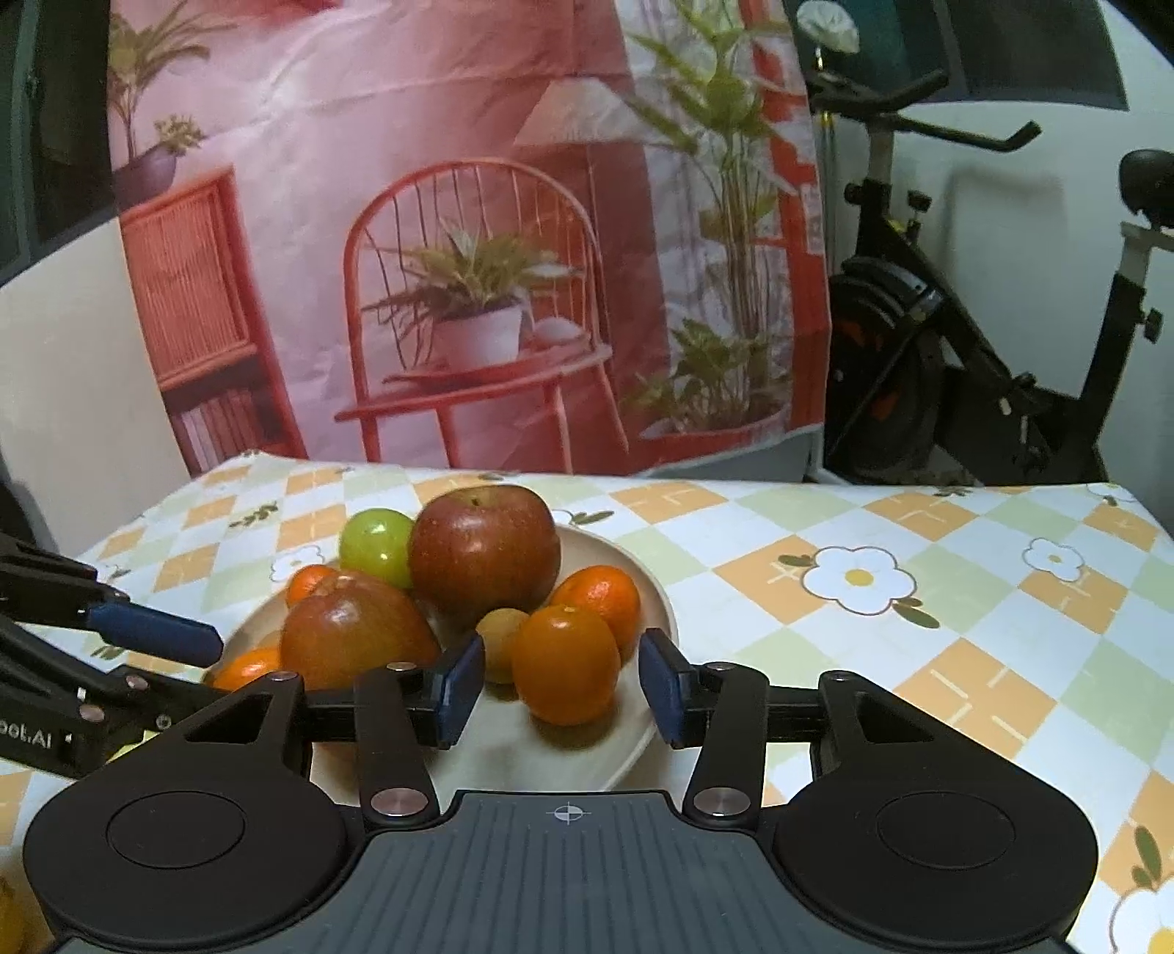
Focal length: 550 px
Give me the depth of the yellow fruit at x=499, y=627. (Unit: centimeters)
Roughly 19.2 cm.
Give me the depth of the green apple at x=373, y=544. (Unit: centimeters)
Roughly 23.8 cm.
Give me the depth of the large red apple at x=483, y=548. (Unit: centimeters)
Roughly 20.6 cm.
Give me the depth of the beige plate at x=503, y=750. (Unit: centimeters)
Roughly 17.5 cm.
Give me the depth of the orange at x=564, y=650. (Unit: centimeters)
Roughly 14.4 cm.
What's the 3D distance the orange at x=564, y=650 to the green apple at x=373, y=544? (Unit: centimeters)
Estimated: 12.9 cm.
